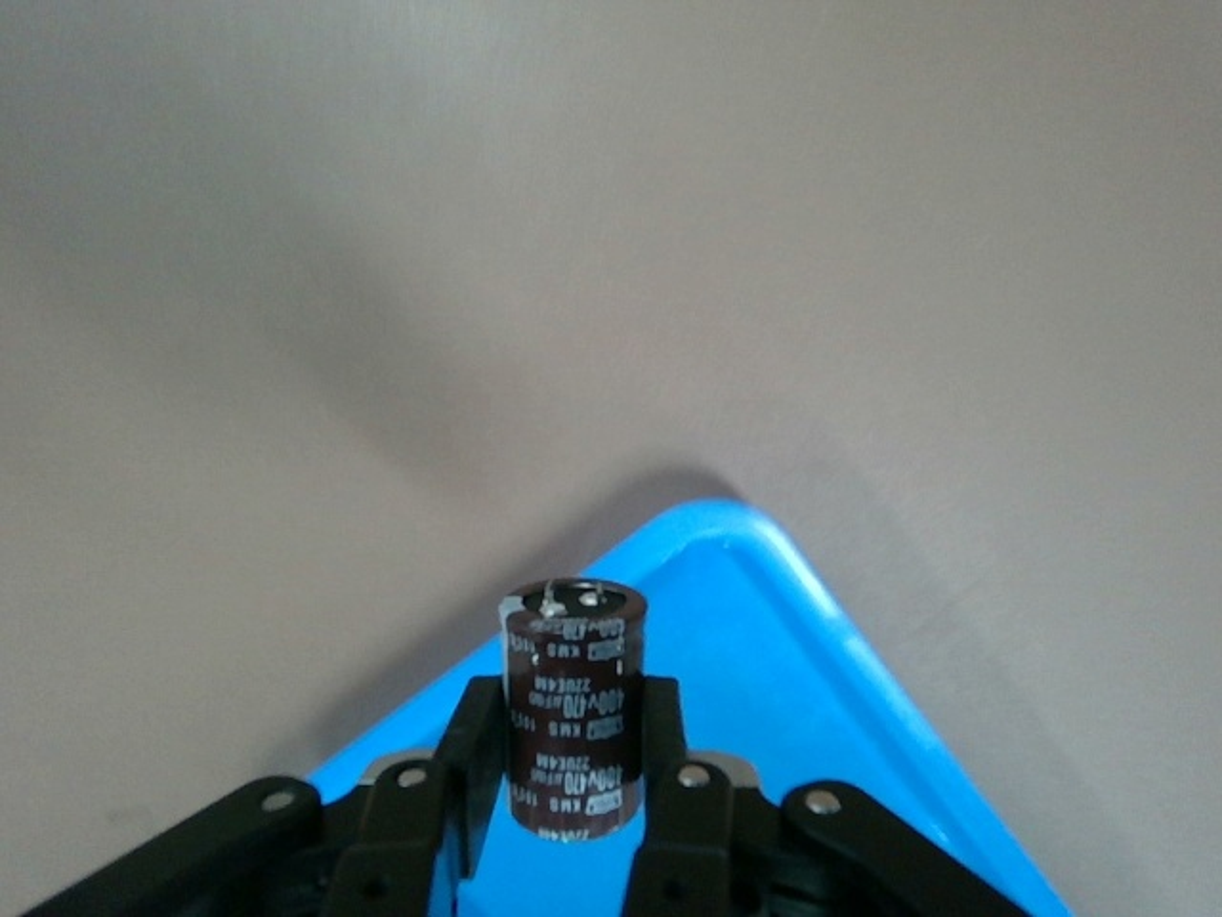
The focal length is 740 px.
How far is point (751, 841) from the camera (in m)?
0.11
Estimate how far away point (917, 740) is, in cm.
29.4
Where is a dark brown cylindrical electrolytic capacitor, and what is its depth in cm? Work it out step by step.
Location: (575, 631)
Edges: (572, 579), (572, 839)
Size in the image = 839 - 579 = 260 px
Physical size ≈ 5.3 cm
Distance = focal length · physical size / size in the image = 740 · 5.3 / 260 = 15.1 cm
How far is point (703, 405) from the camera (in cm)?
30.2
